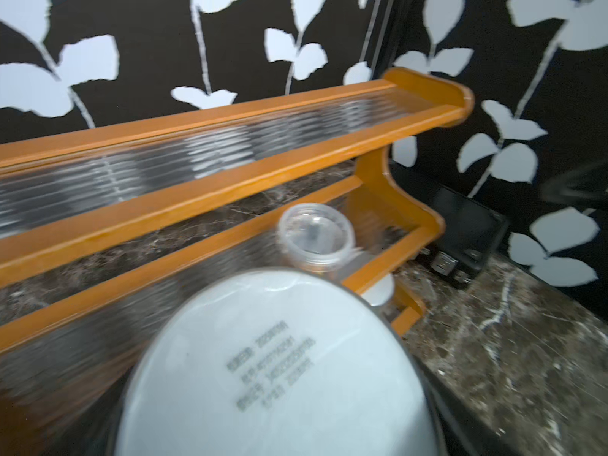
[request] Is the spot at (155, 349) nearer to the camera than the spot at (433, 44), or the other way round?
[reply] the spot at (155, 349)
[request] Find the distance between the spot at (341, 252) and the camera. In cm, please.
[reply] 21.7 cm
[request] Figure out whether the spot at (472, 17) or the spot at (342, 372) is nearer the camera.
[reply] the spot at (342, 372)
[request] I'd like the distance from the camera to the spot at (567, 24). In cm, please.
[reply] 45.8 cm
